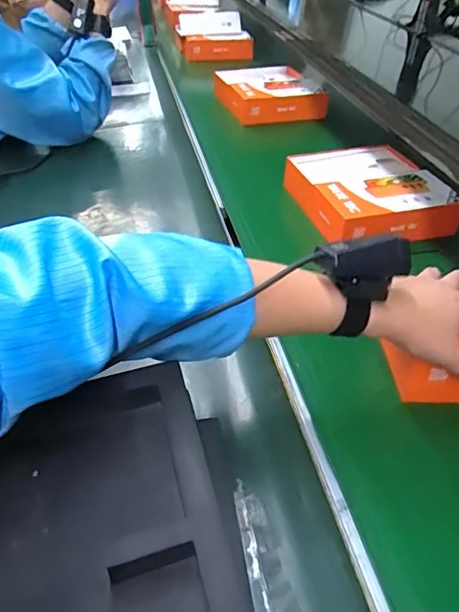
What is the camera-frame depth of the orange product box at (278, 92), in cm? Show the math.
Edge pixels: (217, 100), (327, 93)
Actual size across the view ≈ 24.3 cm
Size in pixels = √((327 - 217)² + (100 - 93)²) = 110 px
Focal length ≈ 480 px
Depth = focal length · actual size / size in pixels = 480 · 24.3 / 110 = 106.0 cm
